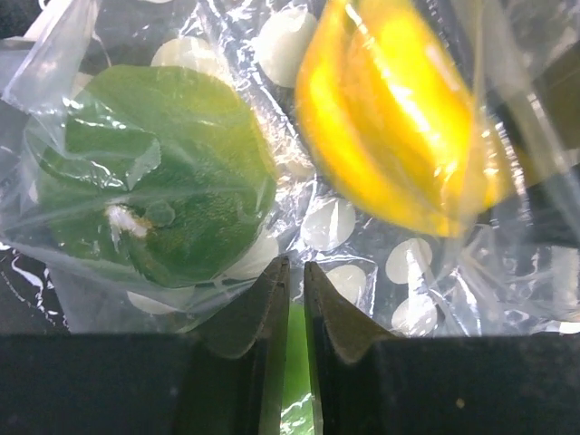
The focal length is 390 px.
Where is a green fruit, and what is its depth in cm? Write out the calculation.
Position in the image: (157, 185)
Edge pixels: (38, 196), (268, 154)
Size in pixels = √((268 − 38)² + (196 − 154)²) = 234 px
True size ≈ 7.1 cm
Depth = focal length × true size / size in pixels = 390 × 7.1 / 234 = 11.8 cm
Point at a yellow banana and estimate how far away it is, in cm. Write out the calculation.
Position in the image: (408, 158)
Edge pixels: (317, 161), (460, 77)
Size in pixels = √((460 − 317)² + (161 − 77)²) = 166 px
True size ≈ 5.7 cm
Depth = focal length × true size / size in pixels = 390 × 5.7 / 166 = 13.4 cm
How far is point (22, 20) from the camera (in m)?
0.125
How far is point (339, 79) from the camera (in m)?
0.134
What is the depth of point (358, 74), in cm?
12.7
